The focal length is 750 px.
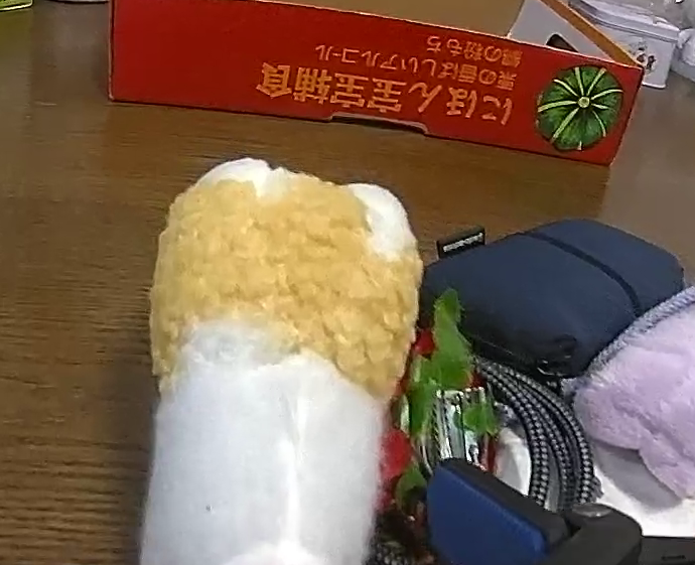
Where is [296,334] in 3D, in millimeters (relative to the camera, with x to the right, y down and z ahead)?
(-10, 10, 146)

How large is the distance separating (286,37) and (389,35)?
5.8cm

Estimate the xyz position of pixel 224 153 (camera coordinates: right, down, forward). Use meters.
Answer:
(-0.064, -0.068, 0.386)

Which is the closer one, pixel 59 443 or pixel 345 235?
pixel 345 235

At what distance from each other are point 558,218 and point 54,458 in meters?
0.293

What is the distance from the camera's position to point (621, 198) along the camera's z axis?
43.8 cm

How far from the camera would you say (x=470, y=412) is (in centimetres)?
20.8

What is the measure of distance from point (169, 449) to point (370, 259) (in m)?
0.056

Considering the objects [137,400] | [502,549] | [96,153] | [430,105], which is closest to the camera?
[502,549]

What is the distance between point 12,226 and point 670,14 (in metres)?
0.719

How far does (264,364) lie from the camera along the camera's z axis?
0.144m

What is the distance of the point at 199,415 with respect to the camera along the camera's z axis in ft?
0.467

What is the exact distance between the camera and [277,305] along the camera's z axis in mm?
146

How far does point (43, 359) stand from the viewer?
23.7 centimetres

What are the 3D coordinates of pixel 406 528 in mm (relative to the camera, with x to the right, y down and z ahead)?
(17, 64, 190)

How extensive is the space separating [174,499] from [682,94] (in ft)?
2.331

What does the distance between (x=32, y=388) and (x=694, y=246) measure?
36.2cm

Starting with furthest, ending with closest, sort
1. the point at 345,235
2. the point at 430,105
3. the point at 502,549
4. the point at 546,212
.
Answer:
the point at 430,105 → the point at 546,212 → the point at 345,235 → the point at 502,549

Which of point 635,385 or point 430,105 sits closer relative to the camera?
point 635,385

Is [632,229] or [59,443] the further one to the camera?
[632,229]

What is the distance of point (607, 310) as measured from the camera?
25.9cm

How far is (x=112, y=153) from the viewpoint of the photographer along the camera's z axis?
0.366 meters

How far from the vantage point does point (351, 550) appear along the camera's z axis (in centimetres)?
14.8
